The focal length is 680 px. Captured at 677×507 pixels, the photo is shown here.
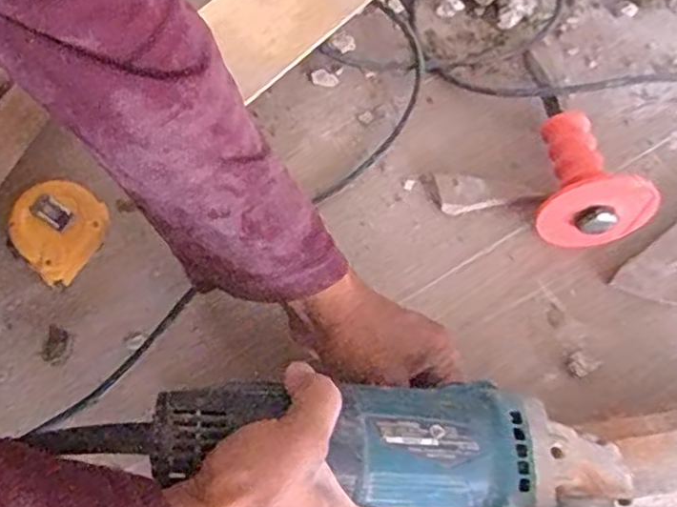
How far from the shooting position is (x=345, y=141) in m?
0.564

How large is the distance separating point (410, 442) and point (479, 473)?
36 millimetres

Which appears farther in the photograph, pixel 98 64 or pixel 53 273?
pixel 53 273

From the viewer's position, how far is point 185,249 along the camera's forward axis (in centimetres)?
39.4

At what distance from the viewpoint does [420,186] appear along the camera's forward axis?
562 millimetres

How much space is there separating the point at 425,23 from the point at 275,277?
1.129 ft

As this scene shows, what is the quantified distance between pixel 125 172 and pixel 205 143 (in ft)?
0.155

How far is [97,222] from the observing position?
0.458 m

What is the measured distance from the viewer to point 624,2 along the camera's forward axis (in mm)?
677

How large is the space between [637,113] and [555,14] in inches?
4.50

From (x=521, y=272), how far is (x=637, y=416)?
124 mm

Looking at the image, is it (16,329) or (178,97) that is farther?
(16,329)

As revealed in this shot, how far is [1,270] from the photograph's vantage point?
1.496ft

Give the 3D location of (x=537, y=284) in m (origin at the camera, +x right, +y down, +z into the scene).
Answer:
(0.142, 0.023, 0.554)

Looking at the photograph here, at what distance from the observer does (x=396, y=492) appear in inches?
13.74

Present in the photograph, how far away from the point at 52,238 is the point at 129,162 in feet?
0.475

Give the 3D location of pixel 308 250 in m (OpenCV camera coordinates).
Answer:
(-0.020, -0.002, 0.389)

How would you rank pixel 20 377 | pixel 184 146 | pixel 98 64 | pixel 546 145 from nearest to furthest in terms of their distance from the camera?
pixel 98 64
pixel 184 146
pixel 20 377
pixel 546 145

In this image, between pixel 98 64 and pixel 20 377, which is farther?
pixel 20 377

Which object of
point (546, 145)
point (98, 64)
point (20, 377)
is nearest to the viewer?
point (98, 64)

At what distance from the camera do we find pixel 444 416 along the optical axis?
36.4 cm

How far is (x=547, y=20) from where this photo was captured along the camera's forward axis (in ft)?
2.152

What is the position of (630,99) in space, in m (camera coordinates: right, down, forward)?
(0.243, -0.134, 0.653)
